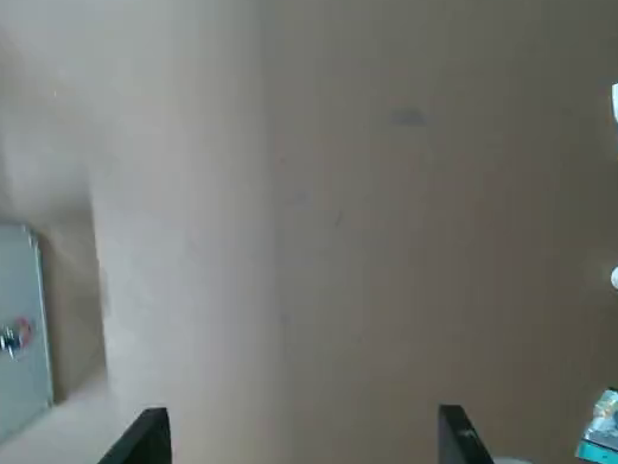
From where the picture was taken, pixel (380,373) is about 58.5 centimetres away.
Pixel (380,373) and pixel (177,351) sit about 26.8 centimetres from each other.
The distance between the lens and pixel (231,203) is 58.5 centimetres.
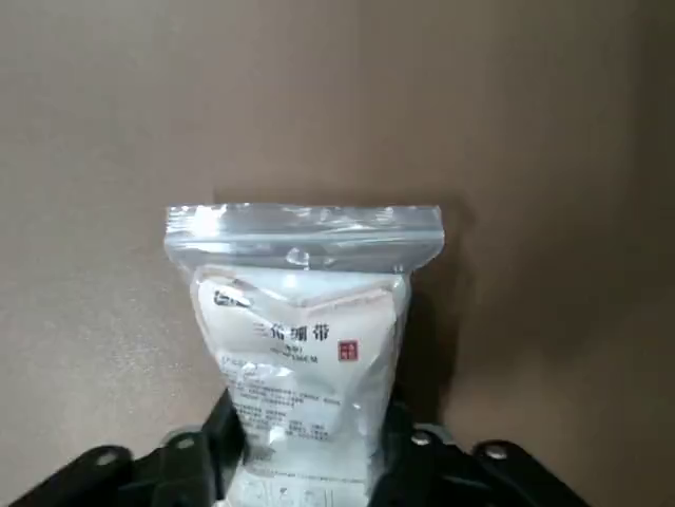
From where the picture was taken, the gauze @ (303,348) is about 11.7 centimetres away.
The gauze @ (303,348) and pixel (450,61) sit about 10.8 centimetres from each other.
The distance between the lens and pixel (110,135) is 15.1 centimetres.
